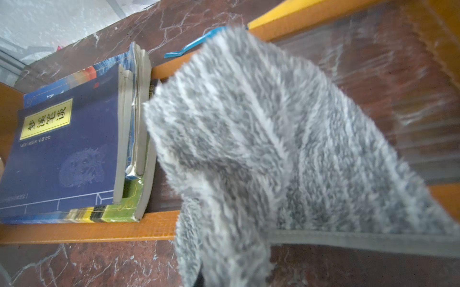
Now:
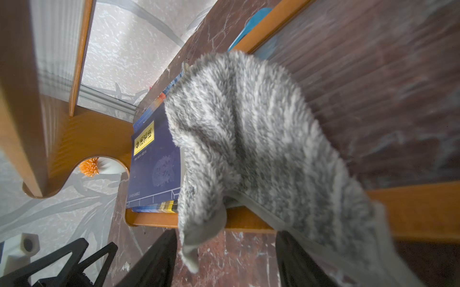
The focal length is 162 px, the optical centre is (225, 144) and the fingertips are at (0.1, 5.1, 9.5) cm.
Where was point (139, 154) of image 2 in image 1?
[34, 139]
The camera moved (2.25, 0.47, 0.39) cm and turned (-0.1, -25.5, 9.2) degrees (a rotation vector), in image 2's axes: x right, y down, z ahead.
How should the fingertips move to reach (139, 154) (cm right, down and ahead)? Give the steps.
Match in image 1: (34, 139)
Lens distortion: small
Corrected for the turn = (34, 139) rotated by (0.1, 25.5, -9.2) degrees = (153, 157)
Disparity in x = 153 - 139 = 14 px
Pixels from centre = 153 - 225 = -72 px
Depth = (focal length * move right - pixels from centre * move ahead) / disparity = (162 * 2.25 - (-72) * 0.39) / 14 = (364.5 - (-28.08)) / 14 = 392.58 / 14 = 28.0 cm
Right of the camera = (x - centre x) * depth / focal length = (139 - 225) * 28.0 / 162 = -14.9 cm
Down from the camera = (y - centre y) * depth / focal length = (154 - 144) * 28.0 / 162 = 1.7 cm
Offset = (right, down, depth) - fingertips = (-14.9, 1.7, 28.0) - (0.1, 5.1, 9.5) = (-15.0, -3.4, 18.5) cm
If I closed now, would that point be between the fingertips? no
